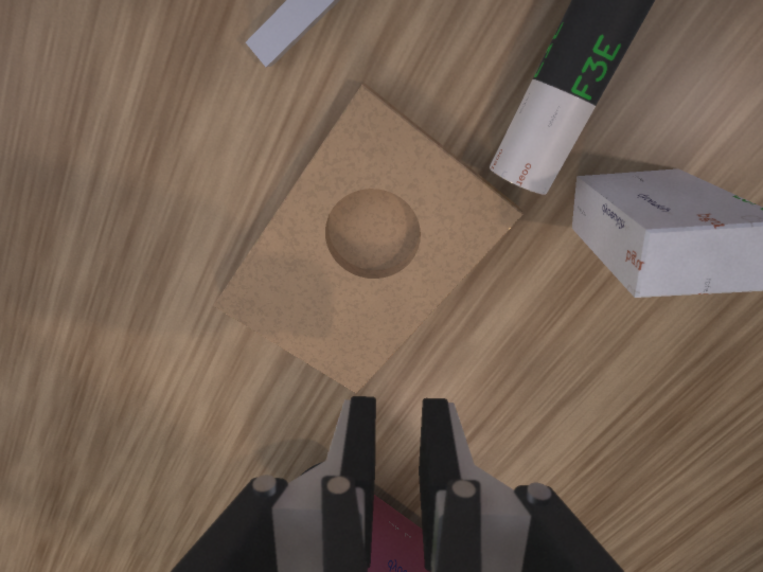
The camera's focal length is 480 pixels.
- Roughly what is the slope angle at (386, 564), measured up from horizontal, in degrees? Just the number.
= 61
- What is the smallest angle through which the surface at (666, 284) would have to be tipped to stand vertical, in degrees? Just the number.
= 90
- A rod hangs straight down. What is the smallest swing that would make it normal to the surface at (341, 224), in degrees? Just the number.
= 0
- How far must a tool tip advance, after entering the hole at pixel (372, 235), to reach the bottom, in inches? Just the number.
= 0.3
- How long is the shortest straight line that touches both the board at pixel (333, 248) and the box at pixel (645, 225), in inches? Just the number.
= 0.8
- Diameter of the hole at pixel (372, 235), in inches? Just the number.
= 1.4
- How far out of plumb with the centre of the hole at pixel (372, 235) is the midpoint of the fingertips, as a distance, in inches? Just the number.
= 1.4
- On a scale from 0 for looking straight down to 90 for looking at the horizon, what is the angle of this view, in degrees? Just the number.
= 27
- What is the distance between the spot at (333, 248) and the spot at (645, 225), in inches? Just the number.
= 4.2
